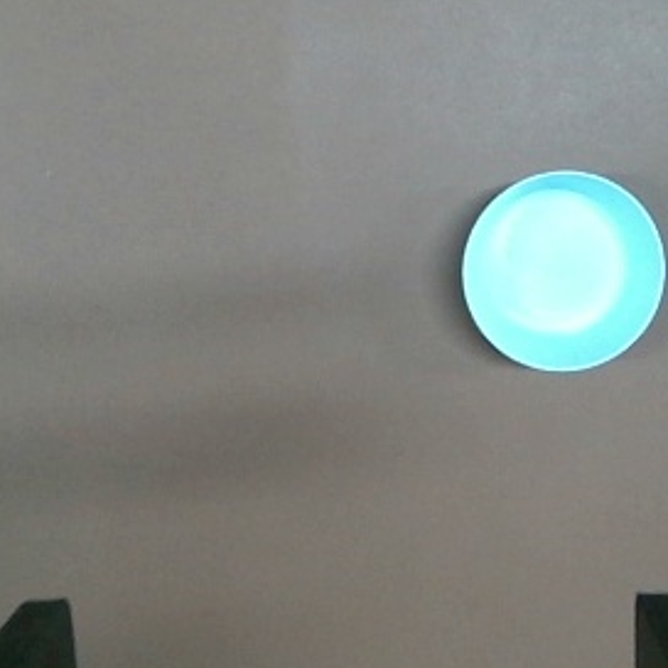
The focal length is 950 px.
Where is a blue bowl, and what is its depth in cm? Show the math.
Position in the image: (563, 261)
Edge pixels: (462, 271), (664, 271)
Apparent size = 664 - 462 = 202 px
True size ≈ 12.3 cm
Distance = focal length * true size / apparent size = 950 * 12.3 / 202 = 57.8 cm
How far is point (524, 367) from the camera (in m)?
0.615
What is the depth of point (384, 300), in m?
0.609
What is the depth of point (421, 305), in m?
0.610
